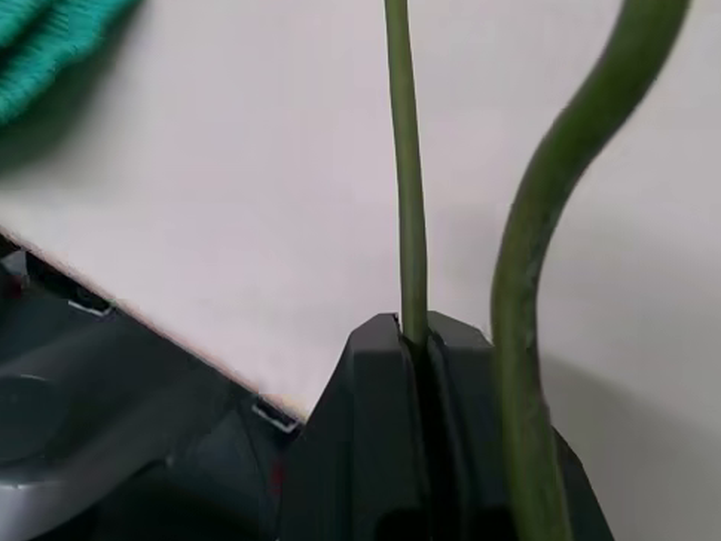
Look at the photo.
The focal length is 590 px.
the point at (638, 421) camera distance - 12.9 cm
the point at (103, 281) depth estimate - 15.7 cm
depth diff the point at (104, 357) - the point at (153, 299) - 17.2 cm
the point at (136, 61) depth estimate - 16.5 cm
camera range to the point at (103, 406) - 30.3 cm
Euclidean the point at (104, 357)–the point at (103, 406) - 3.4 cm
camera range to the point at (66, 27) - 16.6 cm
